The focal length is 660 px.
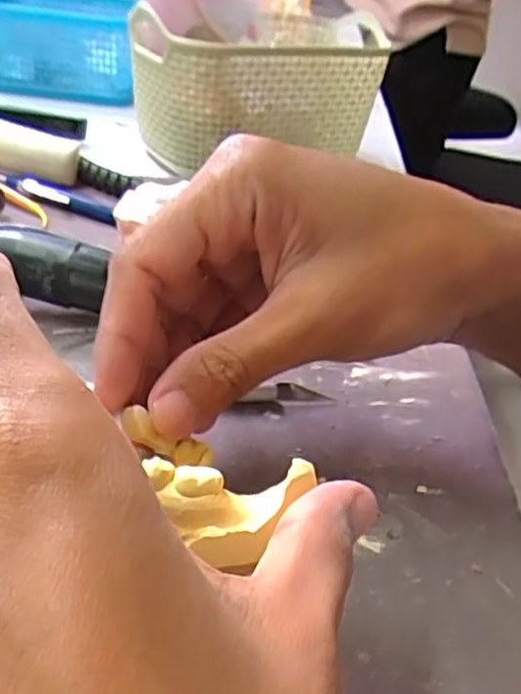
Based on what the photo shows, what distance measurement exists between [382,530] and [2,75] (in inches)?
21.19

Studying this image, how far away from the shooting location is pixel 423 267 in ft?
0.644

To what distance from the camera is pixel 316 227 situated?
0.644ft

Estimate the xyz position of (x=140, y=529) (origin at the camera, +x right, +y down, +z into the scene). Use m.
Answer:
(-0.017, 0.026, 0.088)

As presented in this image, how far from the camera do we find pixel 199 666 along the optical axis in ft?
0.263

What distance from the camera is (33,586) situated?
77 mm

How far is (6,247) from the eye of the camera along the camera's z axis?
0.290 m

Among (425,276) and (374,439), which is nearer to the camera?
(425,276)

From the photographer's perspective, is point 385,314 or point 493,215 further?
point 493,215

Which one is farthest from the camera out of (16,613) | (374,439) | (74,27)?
(74,27)

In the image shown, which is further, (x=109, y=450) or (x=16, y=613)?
(x=109, y=450)

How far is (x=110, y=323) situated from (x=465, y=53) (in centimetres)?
127.3

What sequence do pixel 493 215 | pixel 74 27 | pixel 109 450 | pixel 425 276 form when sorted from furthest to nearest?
1. pixel 74 27
2. pixel 493 215
3. pixel 425 276
4. pixel 109 450

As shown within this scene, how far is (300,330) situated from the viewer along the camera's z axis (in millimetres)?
192

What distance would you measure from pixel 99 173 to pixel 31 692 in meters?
0.401

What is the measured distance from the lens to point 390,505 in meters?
0.226

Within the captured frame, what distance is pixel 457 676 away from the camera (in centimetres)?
17.3

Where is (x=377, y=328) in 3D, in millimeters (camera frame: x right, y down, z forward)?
(33, -4, 198)

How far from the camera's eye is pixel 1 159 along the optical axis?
1.375ft

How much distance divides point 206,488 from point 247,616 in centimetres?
4.8

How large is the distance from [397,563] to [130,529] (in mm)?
140

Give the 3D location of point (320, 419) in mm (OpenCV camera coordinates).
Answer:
(23, 30, 263)

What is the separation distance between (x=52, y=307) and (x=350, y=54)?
0.277m
